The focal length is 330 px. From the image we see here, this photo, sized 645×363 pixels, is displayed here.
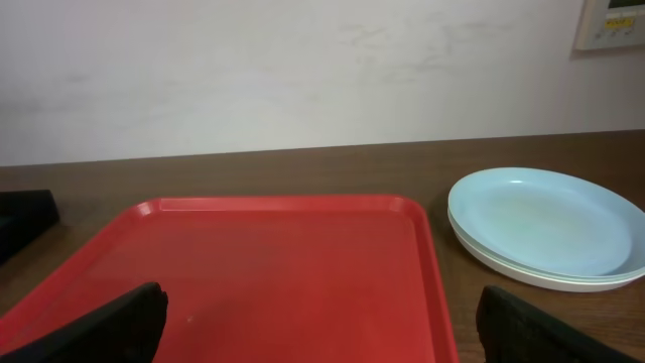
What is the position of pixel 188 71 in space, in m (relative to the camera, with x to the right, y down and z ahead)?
(-0.234, -0.196, 0.584)

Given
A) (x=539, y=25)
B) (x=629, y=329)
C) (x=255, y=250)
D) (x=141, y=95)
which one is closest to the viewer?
(x=629, y=329)

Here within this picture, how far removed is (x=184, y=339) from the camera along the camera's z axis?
0.28m

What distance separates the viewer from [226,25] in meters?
0.54

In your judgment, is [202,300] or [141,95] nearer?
[202,300]

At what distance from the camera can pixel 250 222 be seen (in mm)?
431

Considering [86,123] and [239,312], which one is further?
[86,123]

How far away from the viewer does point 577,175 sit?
446 mm

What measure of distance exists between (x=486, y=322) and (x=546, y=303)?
0.819 ft

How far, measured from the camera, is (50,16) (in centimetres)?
56.4

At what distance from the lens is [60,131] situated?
68.1 centimetres

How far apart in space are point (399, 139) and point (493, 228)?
27.5 centimetres

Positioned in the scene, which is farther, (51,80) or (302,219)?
(51,80)

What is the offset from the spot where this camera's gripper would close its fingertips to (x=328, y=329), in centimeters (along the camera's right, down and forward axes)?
(0.7, 9.2, 18.3)

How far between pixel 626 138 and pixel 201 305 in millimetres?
674

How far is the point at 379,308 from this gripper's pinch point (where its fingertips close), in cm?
21.8

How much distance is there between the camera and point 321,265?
1.135ft

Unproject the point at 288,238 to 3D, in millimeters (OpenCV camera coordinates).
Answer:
(-37, 70, 392)

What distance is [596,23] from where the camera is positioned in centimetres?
47.0

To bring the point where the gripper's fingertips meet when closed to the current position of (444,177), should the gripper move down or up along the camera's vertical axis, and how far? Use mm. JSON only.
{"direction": "up", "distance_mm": 38}

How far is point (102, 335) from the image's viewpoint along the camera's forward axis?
0.227ft

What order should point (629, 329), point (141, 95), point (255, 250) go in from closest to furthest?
point (629, 329)
point (255, 250)
point (141, 95)

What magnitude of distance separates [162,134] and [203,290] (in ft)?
1.41

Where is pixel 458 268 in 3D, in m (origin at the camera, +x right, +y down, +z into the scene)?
(0.138, 0.088, 0.326)

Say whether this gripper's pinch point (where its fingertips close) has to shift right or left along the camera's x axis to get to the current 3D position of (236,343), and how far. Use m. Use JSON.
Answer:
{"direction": "left", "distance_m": 0.070}

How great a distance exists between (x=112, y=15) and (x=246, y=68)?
0.791ft

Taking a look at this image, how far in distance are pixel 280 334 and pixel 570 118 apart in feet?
1.91
